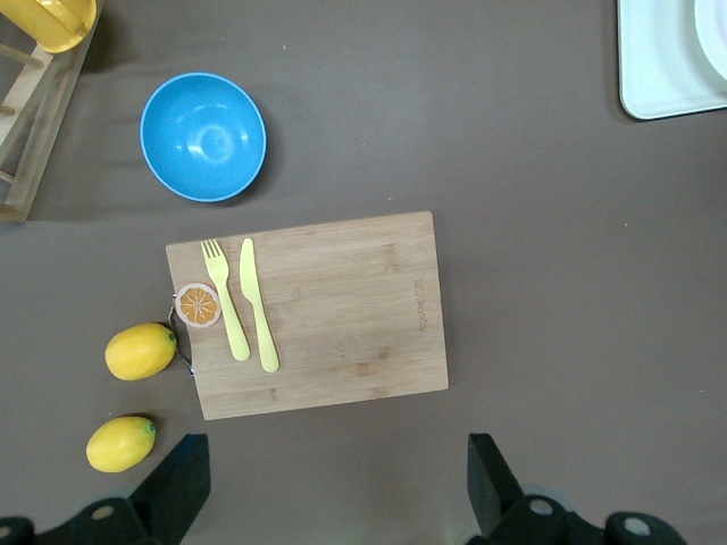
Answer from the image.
Question: Find the distance between the cutting board located at (349,288) and the camera. Use centimeters. Roughly is fine. Write numbers in words.
Answer: fifty-five centimetres

Question: what is distance of the orange located at (198,307) to the camera
Use centimeters. Roughly is fine. Write numbers in words.
Answer: fifty-five centimetres

Question: What's the actual width across the orange located at (198,307) in centimeters? Roughly is fine. Write numbers in words.
Answer: six centimetres

Question: Does the cutting board located at (349,288) stretch wider than 20 centimetres?
Answer: yes

